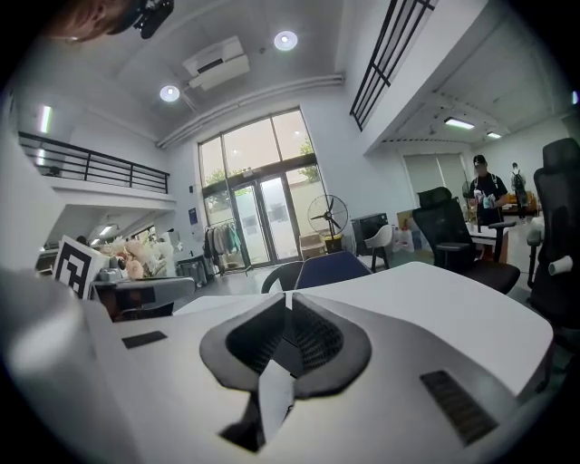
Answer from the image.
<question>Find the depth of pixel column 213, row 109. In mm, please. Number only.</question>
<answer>2785</answer>
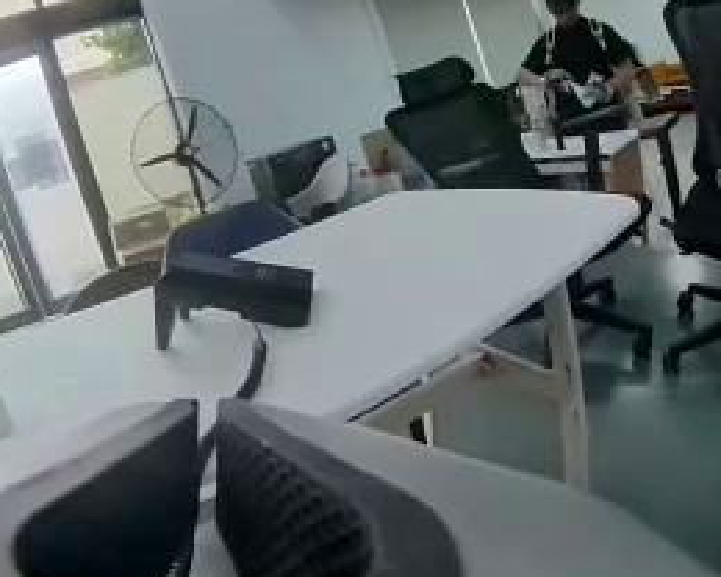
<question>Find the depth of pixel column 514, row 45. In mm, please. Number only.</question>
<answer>5072</answer>
